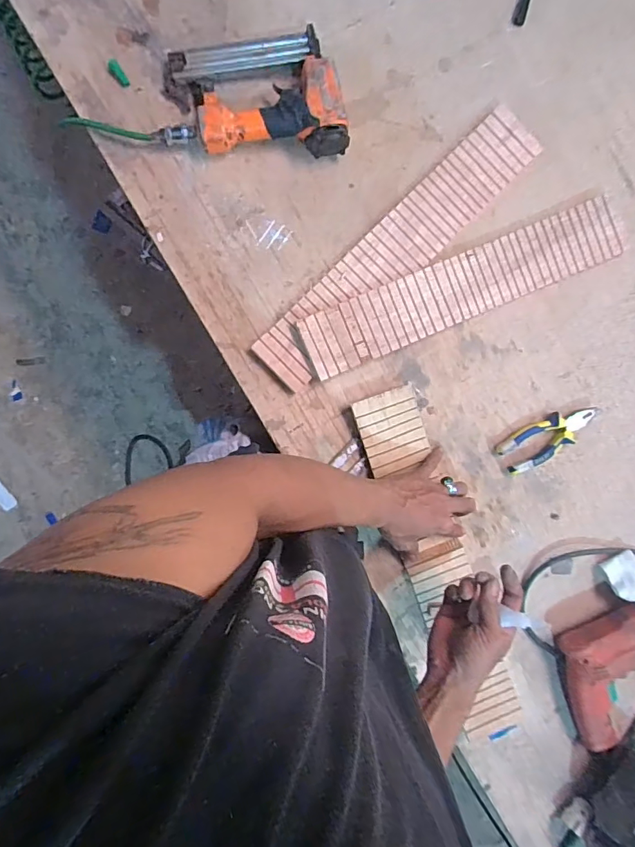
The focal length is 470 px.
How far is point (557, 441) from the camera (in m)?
0.687
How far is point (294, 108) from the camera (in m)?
0.606
